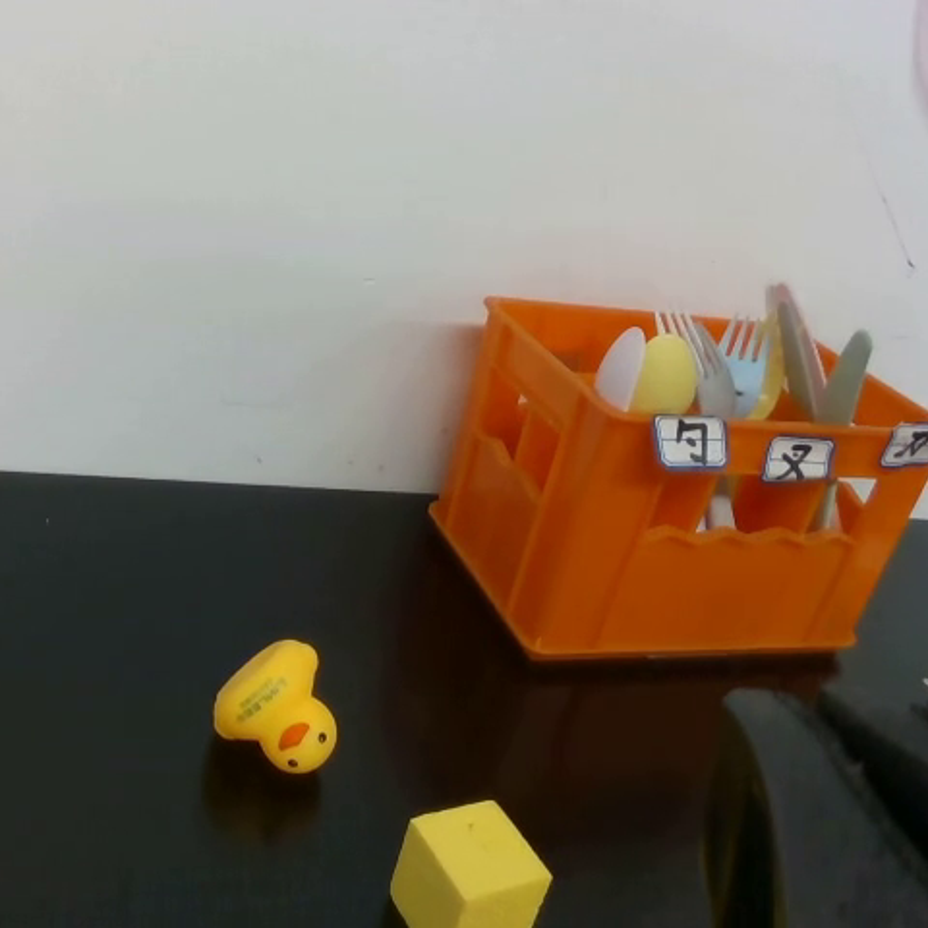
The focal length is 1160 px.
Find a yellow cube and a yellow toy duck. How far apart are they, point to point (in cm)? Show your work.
Yellow cube: pixel (472, 870), depth ≈ 38.8 cm
Yellow toy duck: pixel (279, 710), depth ≈ 44.9 cm
Offset in the image plane ≈ 7.9 cm
Depth offset = 44.9 - 38.8 = 6.1 cm
Distance = sqrt(offset in the image plane^2 + depth offset^2) = sqrt(7.9^2 + 6.1^2) = 10.0 cm
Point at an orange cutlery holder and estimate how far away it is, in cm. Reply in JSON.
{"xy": [648, 561], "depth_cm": 55.1}
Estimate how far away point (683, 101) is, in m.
0.616
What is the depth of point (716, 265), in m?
0.674
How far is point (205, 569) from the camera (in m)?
0.581
